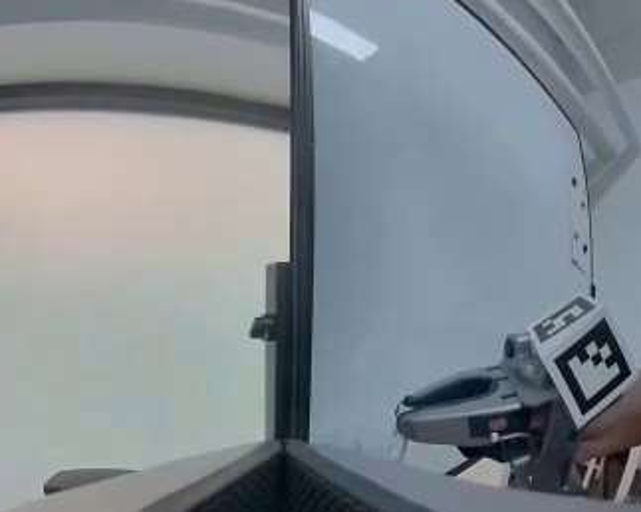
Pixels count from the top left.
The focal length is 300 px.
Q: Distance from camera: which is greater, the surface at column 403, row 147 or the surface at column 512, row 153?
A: the surface at column 512, row 153
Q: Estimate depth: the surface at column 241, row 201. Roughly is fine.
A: 1.01 m
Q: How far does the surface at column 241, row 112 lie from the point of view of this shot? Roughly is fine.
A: 1.01 m
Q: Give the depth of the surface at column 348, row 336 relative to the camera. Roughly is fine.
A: 0.30 m
